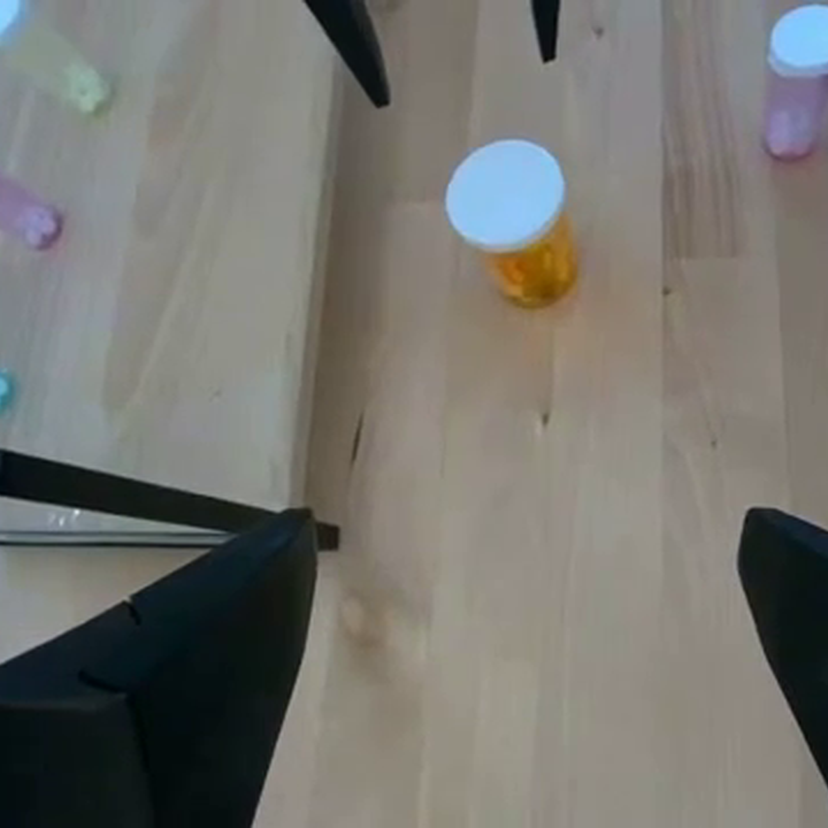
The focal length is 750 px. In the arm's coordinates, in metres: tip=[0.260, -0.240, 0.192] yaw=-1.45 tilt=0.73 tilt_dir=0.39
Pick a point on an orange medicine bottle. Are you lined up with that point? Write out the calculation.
Orange medicine bottle: pixel (514, 219)
Spot straight below the gripper: (602, 638)
Gap right in the picture ≈ -0.017 m
Gap up in the picture ≈ 0.147 m
Picture right, in the arm's axes = (cos(yaw), sin(yaw)) = (cos(-1.45), sin(-1.45)) = (0.121, -0.993)
Picture up, in the arm's axes = (-sin(yaw), cos(yaw)) = (0.993, 0.121)
Move = gap right × picture right + gap up × picture up = -0.017 × (0.121, -0.993) + 0.147 × (0.993, 0.121) = (0.144, 0.035) m
Target = tip + move = (0.260, -0.240) + (0.144, 0.035) = (0.404, -0.205) m
Distance to move = √(0.144² + 0.035²) = 0.148 m
Lined up (within 0.02 m)? 0.148 ≥ 0.02, so no
